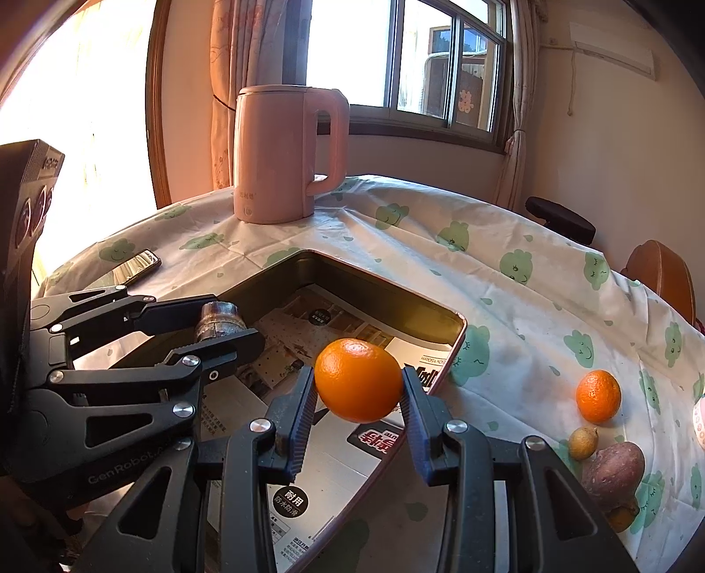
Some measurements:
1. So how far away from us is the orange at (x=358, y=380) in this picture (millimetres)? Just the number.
96
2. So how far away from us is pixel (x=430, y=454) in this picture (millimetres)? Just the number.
68
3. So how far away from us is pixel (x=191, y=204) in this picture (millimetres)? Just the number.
379
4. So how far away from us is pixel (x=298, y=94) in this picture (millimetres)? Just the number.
278
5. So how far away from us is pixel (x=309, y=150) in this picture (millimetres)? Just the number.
347
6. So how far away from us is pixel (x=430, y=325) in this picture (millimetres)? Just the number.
191
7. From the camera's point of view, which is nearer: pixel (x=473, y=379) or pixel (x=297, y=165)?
pixel (x=473, y=379)
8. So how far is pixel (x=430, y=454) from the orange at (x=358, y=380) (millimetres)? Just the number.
38
